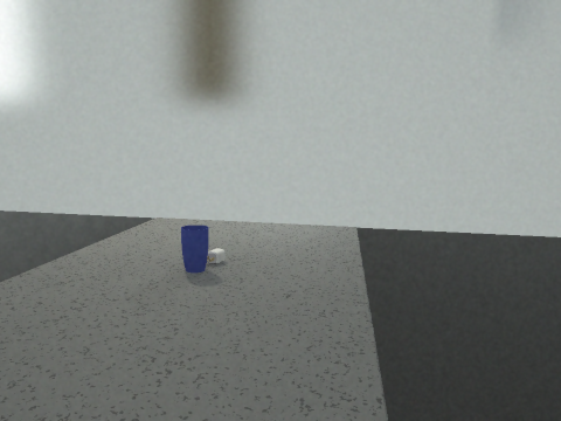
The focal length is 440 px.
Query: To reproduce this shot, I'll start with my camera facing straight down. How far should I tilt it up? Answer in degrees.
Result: 81 deg
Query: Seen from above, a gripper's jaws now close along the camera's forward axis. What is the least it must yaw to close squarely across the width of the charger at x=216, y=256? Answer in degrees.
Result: 67 deg
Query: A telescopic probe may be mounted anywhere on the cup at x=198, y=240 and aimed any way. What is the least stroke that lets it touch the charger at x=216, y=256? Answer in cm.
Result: 1 cm
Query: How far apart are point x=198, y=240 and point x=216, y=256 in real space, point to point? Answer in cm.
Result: 8 cm
